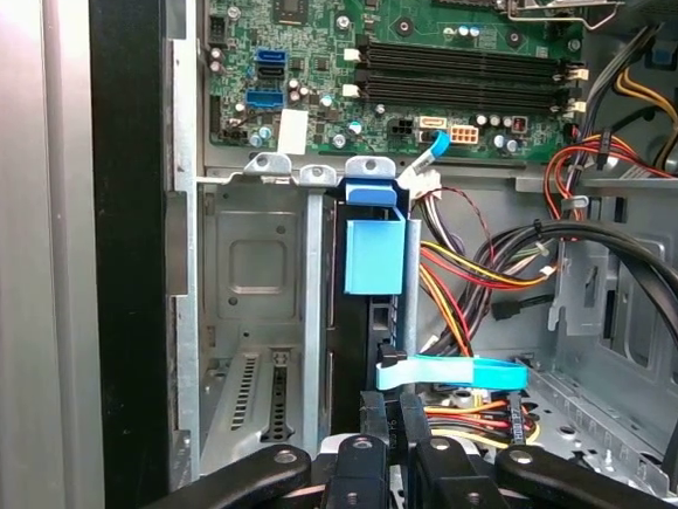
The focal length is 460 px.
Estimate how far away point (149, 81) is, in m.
0.130
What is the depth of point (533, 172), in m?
0.332
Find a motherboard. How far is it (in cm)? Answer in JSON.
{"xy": [345, 52], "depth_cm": 27.6}
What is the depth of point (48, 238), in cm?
29.3
